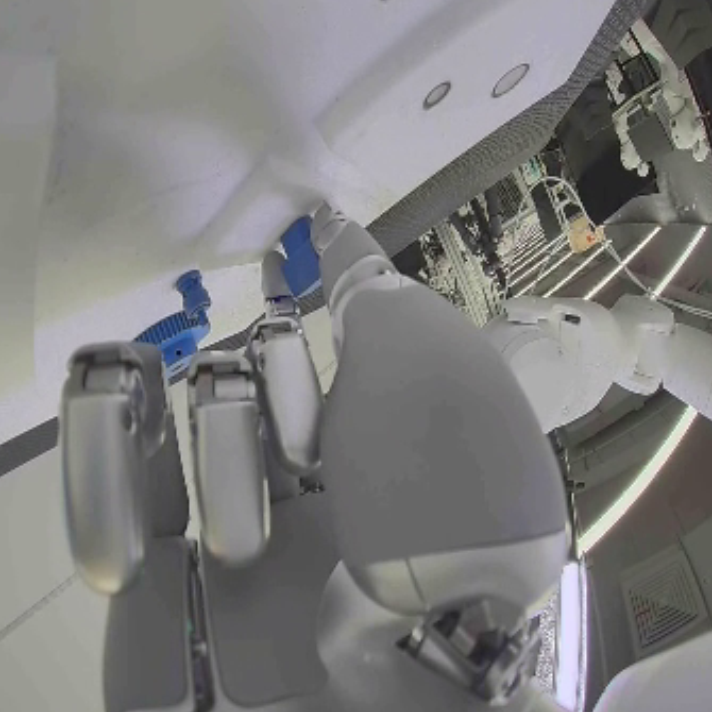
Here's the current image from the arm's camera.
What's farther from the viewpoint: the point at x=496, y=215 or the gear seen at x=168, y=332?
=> The point at x=496, y=215.
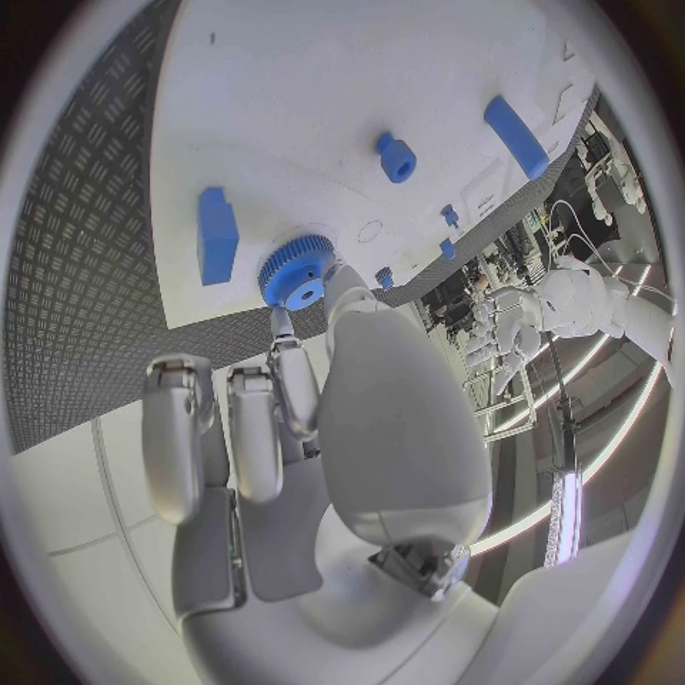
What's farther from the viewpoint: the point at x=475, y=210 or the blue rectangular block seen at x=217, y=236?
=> The point at x=475, y=210.
